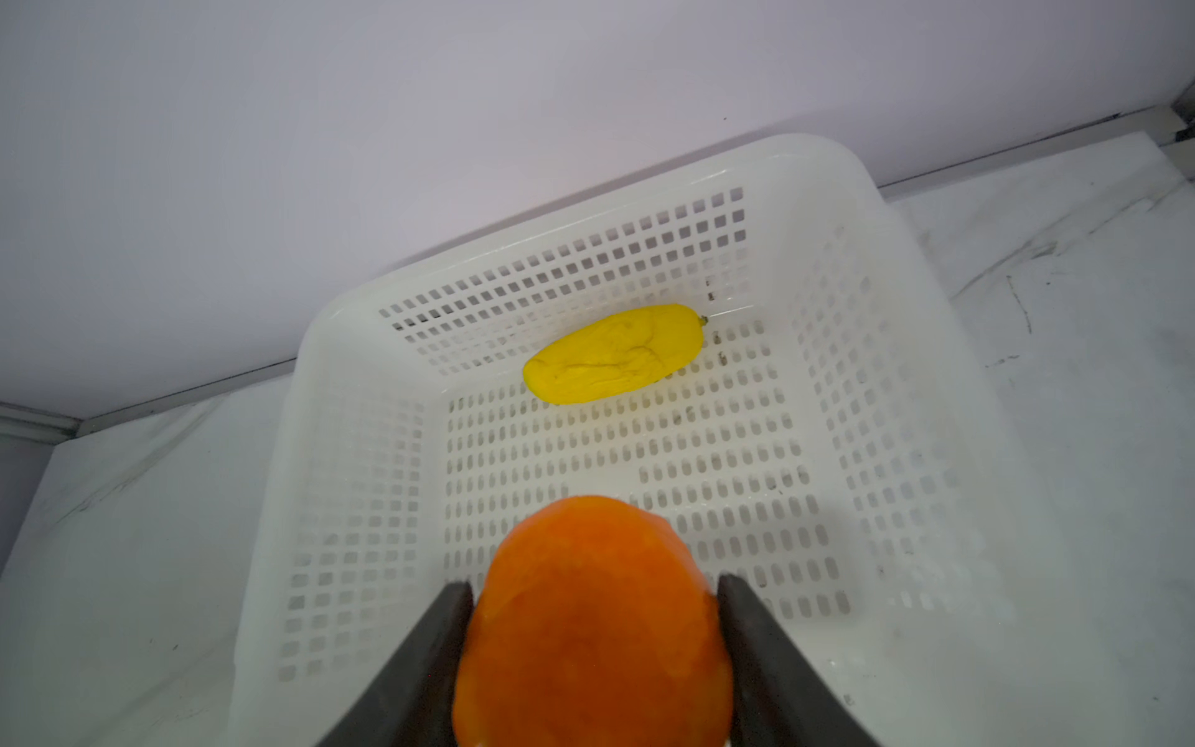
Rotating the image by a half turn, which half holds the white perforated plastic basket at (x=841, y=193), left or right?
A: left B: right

A

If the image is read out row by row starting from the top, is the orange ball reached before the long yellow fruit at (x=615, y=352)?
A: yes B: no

B

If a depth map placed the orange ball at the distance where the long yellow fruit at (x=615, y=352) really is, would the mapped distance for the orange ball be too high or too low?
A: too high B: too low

A

